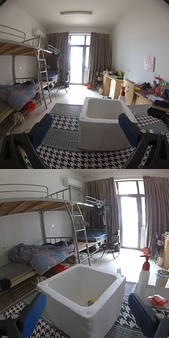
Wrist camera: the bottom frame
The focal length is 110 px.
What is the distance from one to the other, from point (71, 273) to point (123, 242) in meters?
3.870

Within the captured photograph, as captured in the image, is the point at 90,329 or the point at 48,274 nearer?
the point at 90,329

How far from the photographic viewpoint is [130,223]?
3.524m

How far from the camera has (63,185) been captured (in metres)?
2.986

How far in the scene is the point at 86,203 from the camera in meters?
2.525

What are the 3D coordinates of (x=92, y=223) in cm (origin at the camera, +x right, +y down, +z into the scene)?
(30.3, -118.7, 410.8)

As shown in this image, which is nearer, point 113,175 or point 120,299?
point 120,299

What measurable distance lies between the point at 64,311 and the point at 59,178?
12.253 ft

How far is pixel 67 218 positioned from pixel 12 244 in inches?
77.41

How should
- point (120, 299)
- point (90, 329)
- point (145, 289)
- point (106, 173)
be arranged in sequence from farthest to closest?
point (106, 173) → point (145, 289) → point (120, 299) → point (90, 329)

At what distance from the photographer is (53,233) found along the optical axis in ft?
9.629

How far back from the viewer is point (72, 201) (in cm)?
194.0

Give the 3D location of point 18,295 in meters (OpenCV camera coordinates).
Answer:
(-1.083, 0.657, 1.401)

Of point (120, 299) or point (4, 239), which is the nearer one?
point (120, 299)

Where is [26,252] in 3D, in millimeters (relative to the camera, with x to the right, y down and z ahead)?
(-1004, -28, 1673)

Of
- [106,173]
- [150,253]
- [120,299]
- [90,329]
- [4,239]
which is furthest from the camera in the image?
[106,173]

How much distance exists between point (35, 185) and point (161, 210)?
3535 millimetres

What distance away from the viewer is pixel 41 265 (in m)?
1.394

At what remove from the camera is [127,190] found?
322.5 centimetres

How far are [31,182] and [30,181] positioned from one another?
0.082ft

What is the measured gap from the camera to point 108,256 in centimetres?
311.9

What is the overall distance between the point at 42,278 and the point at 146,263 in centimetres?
172.8

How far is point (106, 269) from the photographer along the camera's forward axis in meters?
2.340
